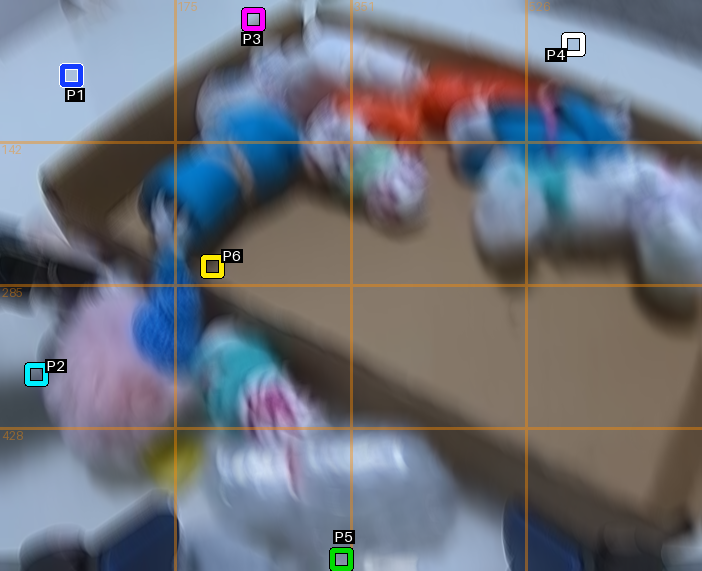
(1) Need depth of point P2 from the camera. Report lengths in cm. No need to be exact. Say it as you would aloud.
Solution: twenty-five centimetres
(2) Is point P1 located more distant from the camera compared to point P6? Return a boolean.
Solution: true
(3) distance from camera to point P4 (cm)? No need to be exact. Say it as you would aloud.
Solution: forty-four centimetres
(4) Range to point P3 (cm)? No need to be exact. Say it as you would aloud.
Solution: forty-nine centimetres
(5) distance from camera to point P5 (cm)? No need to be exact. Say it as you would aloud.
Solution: nineteen centimetres
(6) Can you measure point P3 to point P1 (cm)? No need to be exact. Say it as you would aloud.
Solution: seventeen centimetres
